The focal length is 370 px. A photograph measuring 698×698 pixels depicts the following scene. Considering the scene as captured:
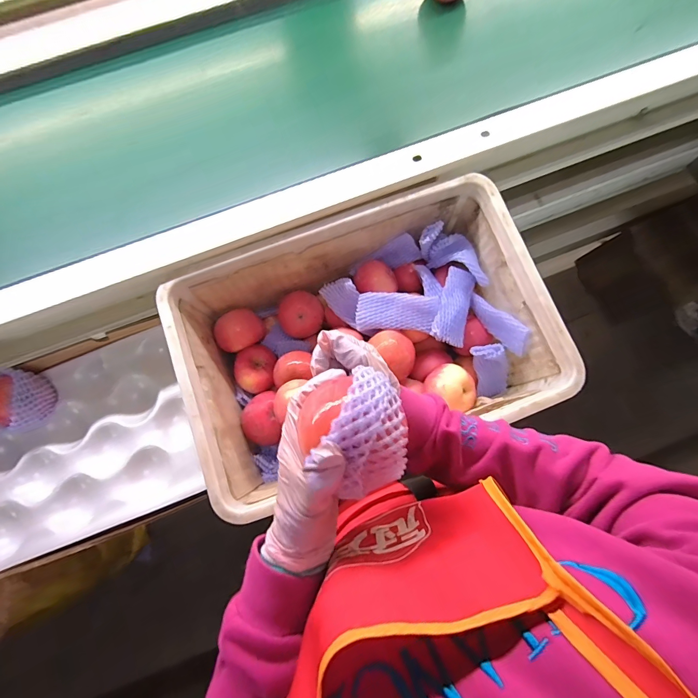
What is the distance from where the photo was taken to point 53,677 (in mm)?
1290

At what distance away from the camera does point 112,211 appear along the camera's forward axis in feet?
3.96

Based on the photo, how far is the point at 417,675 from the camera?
19.0cm

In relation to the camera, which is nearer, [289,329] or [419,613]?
[419,613]

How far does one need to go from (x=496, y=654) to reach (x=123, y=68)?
140.4cm

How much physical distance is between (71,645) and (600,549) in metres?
1.91

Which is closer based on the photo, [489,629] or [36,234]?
[489,629]

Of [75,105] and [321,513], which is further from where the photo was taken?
[75,105]

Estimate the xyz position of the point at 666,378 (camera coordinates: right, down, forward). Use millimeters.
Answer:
(1173, 110, 1357)

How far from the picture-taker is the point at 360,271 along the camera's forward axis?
62.6 centimetres

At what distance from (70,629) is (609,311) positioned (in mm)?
2341

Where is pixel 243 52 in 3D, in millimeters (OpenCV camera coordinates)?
(-276, -780, 964)

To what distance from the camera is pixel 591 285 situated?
1362 mm

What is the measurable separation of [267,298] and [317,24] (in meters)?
0.73

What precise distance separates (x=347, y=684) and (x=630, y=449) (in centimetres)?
168.3

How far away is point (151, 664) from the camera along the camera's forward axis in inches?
59.45

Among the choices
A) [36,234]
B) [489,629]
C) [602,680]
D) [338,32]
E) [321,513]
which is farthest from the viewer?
[36,234]

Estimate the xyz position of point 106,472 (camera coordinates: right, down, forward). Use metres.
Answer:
(-0.380, 0.194, 0.575)

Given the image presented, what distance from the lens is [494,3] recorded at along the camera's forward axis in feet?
2.05

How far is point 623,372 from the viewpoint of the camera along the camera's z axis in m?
1.43

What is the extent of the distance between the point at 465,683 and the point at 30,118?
1458 millimetres

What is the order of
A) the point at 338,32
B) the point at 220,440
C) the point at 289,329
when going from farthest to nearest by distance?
the point at 338,32
the point at 289,329
the point at 220,440

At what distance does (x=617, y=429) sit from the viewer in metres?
1.46
